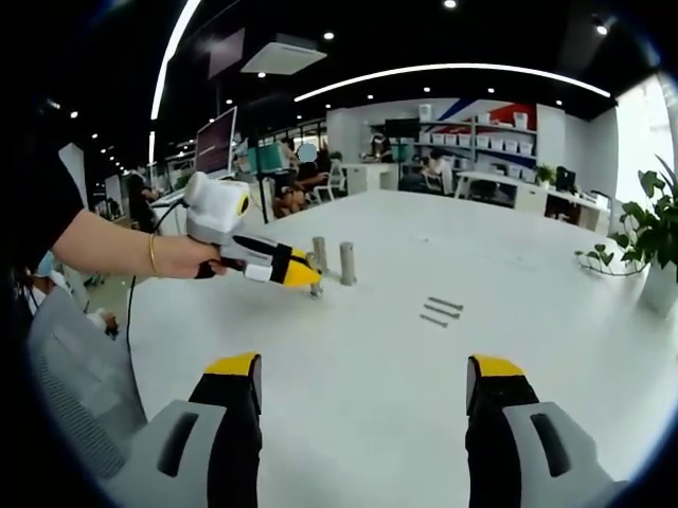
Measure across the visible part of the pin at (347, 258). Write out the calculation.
Actual span ≈ 6.8 cm
Endpoints: (347, 241), (348, 285)
Apparent span = √((348 − 347)² + (285 − 241)²) = 44 px
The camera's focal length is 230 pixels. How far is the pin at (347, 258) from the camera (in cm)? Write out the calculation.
Distance from the camera = focal length × actual span ÷ apparent span = 230 × 6.8 ÷ 44 = 35.5 cm
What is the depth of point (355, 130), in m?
5.570
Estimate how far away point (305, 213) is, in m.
0.766
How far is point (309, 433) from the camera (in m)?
0.142
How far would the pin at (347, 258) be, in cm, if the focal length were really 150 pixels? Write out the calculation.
Distance from the camera = focal length × actual span ÷ apparent span = 150 × 6.8 ÷ 44 = 23.2 cm
